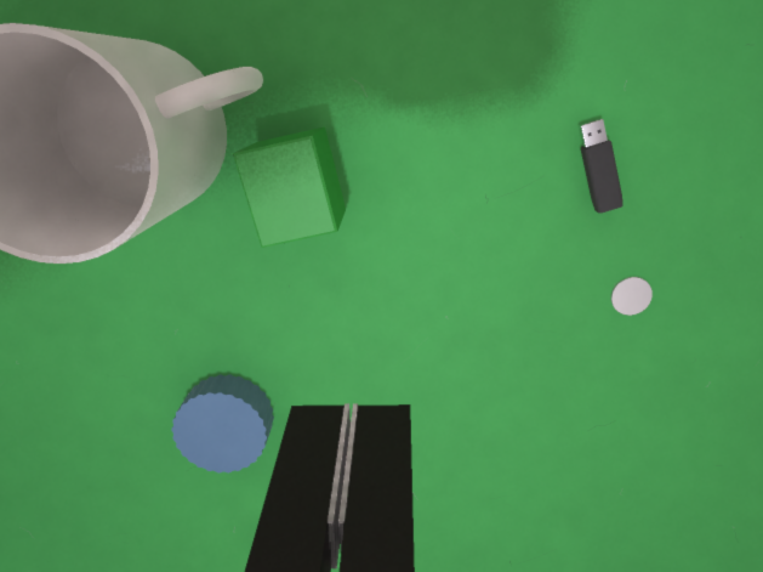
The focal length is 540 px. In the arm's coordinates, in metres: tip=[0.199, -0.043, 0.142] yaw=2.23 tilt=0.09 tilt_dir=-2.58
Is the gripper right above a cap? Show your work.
Cap: pixel (223, 424)
Spot straight below the gripper: (381, 196)
Gap right in the picture ≈ -0.096 m
Gap up in the picture ≈ -0.133 m
Picture right, in the arm's axes = (cos(yaw), sin(yaw)) = (cos(2.23), sin(2.23)) = (-0.612, 0.790)
Picture up, in the arm's axes = (-sin(yaw), cos(yaw)) = (-0.790, -0.612)
Move = gap right × picture right + gap up × picture up = -0.096 × (-0.612, 0.790) + (-0.133) × (-0.790, -0.612) = (0.164, 0.006) m
Target = tip + move = (0.199, -0.043) + (0.164, 0.006) = (0.363, -0.037) m
Length of the move = √(0.164² + 0.006²) = 0.164 m
Lined up (within 0.02 m)? 0.164 ≥ 0.02, so no
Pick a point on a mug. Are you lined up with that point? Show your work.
Mug: pixel (86, 137)
Spot straight below the gripper: (381, 196)
Gap right in the picture ≈ -0.157 m
Gap up in the picture ≈ 0.034 m
Picture right, in the arm's axes = (cos(yaw), sin(yaw)) = (cos(2.23), sin(2.23)) = (-0.612, 0.790)
Picture up, in the arm's axes = (-sin(yaw), cos(yaw)) = (-0.790, -0.612)
Move = gap right × picture right + gap up × picture up = -0.157 × (-0.612, 0.790) + 0.034 × (-0.790, -0.612) = (0.069, -0.145) m
Target = tip + move = (0.199, -0.043) + (0.069, -0.145) = (0.268, -0.188) m
Length of the move = √(0.069² + (-0.145)²) = 0.161 m
Lined up (within 0.02 m)? 0.161 ≥ 0.02, so no
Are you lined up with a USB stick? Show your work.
USB stick: pixel (601, 166)
Spot straight below the gripper: (381, 196)
Gap right in the picture ≈ 0.120 m
Gap up in the picture ≈ 0.017 m
Picture right, in the arm's axes = (cos(yaw), sin(yaw)) = (cos(2.23), sin(2.23)) = (-0.612, 0.790)
Picture up, in the arm's axes = (-sin(yaw), cos(yaw)) = (-0.790, -0.612)
Move = gap right × picture right + gap up × picture up = 0.120 × (-0.612, 0.790) + 0.017 × (-0.790, -0.612) = (-0.087, 0.084) m
Target = tip + move = (0.199, -0.043) + (-0.087, 0.084) = (0.112, 0.041) m
Length of the move = √((-0.087)² + 0.084²) = 0.121 m
Lined up (within 0.02 m)? 0.121 ≥ 0.02, so no
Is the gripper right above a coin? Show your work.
Coin: pixel (631, 295)
Spot straight below the gripper: (381, 196)
Gap right in the picture ≈ 0.148 m
Gap up in the picture ≈ -0.062 m
Picture right, in the arm's axes = (cos(yaw), sin(yaw)) = (cos(2.23), sin(2.23)) = (-0.612, 0.790)
Picture up, in the arm's axes = (-sin(yaw), cos(yaw)) = (-0.790, -0.612)
Move = gap right × picture right + gap up × picture up = 0.148 × (-0.612, 0.790) + (-0.062) × (-0.790, -0.612) = (-0.042, 0.155) m
Target = tip + move = (0.199, -0.043) + (-0.042, 0.155) = (0.157, 0.112) m
Length of the move = √((-0.042)² + 0.155²) = 0.161 m
Lined up (within 0.02 m)? 0.161 ≥ 0.02, so no
